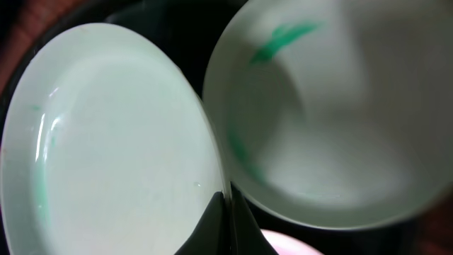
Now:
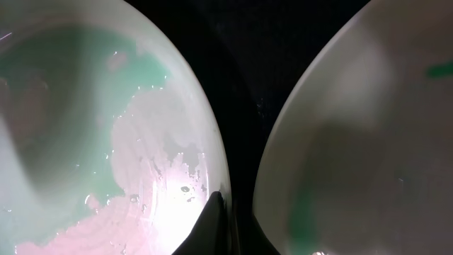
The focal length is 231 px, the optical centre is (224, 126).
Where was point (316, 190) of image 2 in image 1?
[262, 146]
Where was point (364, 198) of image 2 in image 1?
[282, 150]
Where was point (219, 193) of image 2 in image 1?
on the gripper
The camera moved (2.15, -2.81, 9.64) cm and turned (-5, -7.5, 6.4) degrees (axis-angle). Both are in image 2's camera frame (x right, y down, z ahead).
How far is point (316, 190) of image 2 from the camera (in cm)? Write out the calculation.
In image 1: (262, 146)
Lens distortion: small
Corrected for the turn = (262, 146) rotated by (5, 7.5, -6.4) degrees = (295, 120)
Parallax in y = 120 - 190 = -70 px
Pixels from centre = 120 - 126 = -6 px
Depth = (focal length * move down - pixels from centre * move ahead) / parallax = (231 * (-2.81) - (-6) * 9.64) / (-70) = (-649.11 - (-57.84)) / (-70) = -591.27 / (-70) = 8.4 cm
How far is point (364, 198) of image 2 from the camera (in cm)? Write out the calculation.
In image 1: (282, 150)
Lens distortion: small
Corrected for the turn = (282, 150) rotated by (5, 7.5, -6.4) degrees = (316, 122)
Parallax in y = 122 - 198 = -76 px
Pixels from centre = 122 - 126 = -4 px
Depth = (focal length * move down - pixels from centre * move ahead) / parallax = (231 * (-2.81) - (-4) * 9.64) / (-76) = (-649.11 - (-38.56)) / (-76) = -610.55 / (-76) = 8.0 cm
